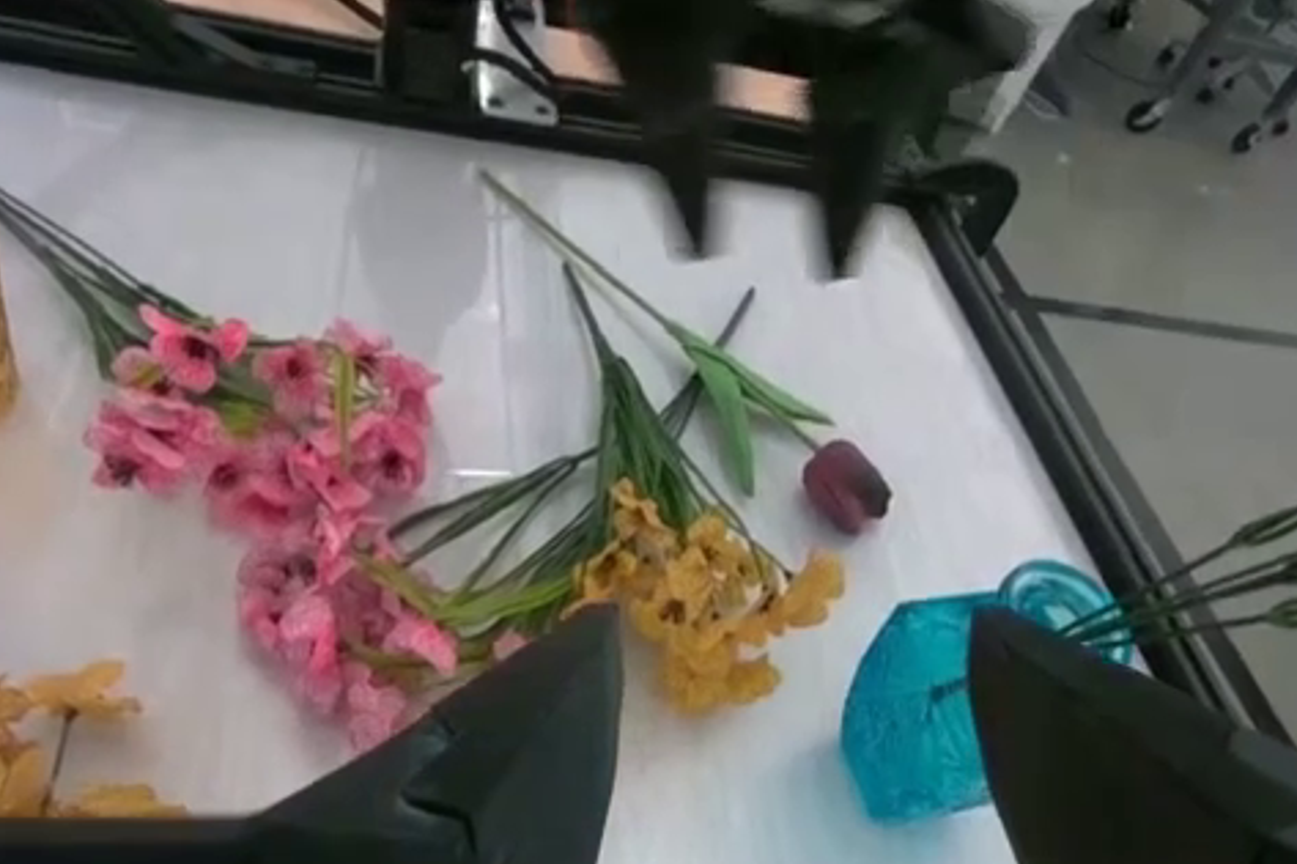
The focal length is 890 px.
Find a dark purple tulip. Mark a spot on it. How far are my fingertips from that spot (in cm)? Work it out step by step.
Where the fingertips would meet: at (797, 631), depth ≈ 10.9 cm
Dark purple tulip: at (845, 481), depth ≈ 43.6 cm
Ahead = object depth − fingertip depth = 43.6 − 10.9 = 32.7 cm
Right of the fingertips ≈ 5.6 cm
Down from the fingertips ≈ -1.8 cm
Distance = √(ahead² + right² + down²) = √(32.7² + 5.6² + (-1.8)²) = 33.2 cm
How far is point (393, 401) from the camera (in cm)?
37.7
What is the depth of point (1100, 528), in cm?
49.2
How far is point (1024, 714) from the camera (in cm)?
8.8
